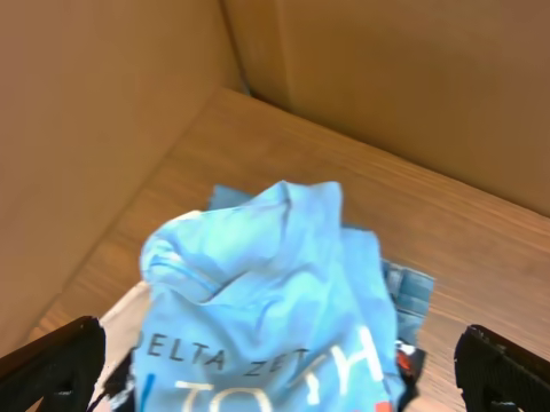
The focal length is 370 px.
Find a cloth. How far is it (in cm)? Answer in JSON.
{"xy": [270, 325], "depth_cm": 25.2}
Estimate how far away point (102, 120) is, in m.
0.398
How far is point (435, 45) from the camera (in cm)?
33.7
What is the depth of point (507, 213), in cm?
45.7
